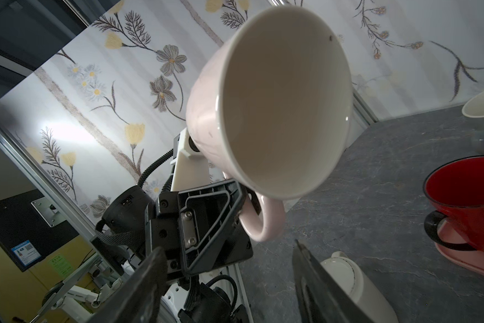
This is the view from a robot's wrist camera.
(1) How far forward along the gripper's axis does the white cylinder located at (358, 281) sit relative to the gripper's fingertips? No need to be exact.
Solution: 9 centimeters.
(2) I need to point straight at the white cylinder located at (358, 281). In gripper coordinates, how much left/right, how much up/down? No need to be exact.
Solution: 18 centimeters right, then 17 centimeters down.
